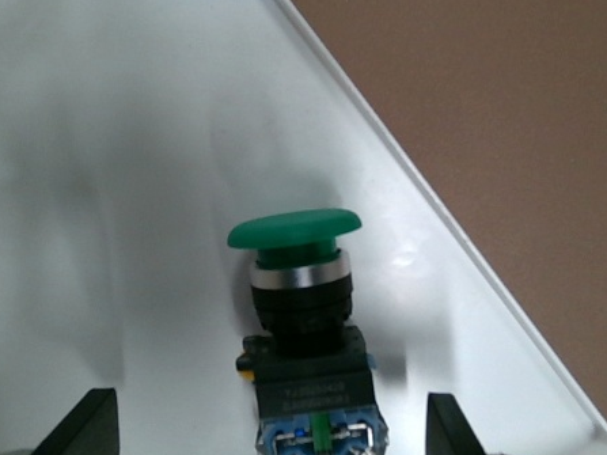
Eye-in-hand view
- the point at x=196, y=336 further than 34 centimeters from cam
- no
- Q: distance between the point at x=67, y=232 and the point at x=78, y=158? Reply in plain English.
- It's about 2.4 centimeters.
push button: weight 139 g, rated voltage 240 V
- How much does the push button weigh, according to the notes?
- 139 g
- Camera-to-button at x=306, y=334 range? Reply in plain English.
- I'd say 15.0 centimeters.
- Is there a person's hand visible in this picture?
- No, there isn't.
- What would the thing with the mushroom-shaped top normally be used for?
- It is pressed by hand to switch a machine or circuit on or off.
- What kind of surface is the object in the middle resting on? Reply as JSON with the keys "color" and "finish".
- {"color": "white", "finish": "smooth and slightly shiny"}
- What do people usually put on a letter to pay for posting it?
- A postage stamp
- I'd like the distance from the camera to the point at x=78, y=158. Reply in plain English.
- 16.9 centimeters or so.
